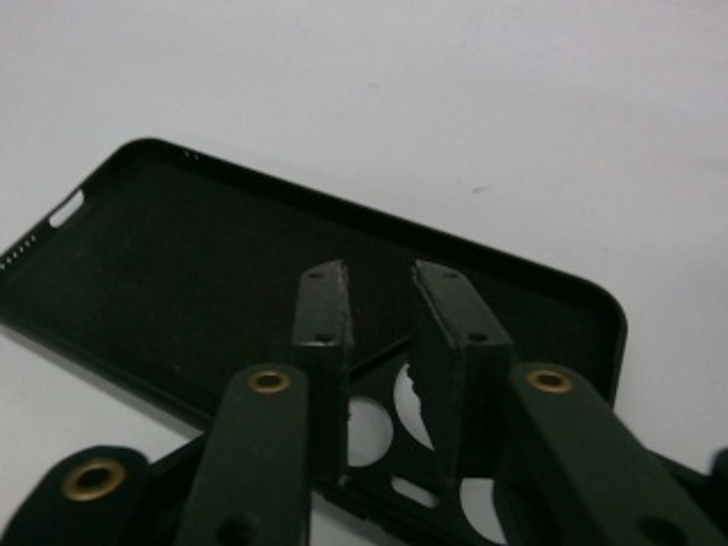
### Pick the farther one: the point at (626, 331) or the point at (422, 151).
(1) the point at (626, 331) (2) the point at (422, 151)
(2) the point at (422, 151)

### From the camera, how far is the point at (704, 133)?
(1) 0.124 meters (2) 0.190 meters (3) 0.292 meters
(2) 0.190 meters

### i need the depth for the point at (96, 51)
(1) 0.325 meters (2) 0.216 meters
(2) 0.216 meters

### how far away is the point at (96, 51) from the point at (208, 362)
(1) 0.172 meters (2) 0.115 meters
(1) 0.172 meters

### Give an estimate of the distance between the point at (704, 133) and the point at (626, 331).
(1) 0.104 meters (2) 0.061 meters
(1) 0.104 meters

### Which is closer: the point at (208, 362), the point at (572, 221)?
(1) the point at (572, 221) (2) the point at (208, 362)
(2) the point at (208, 362)

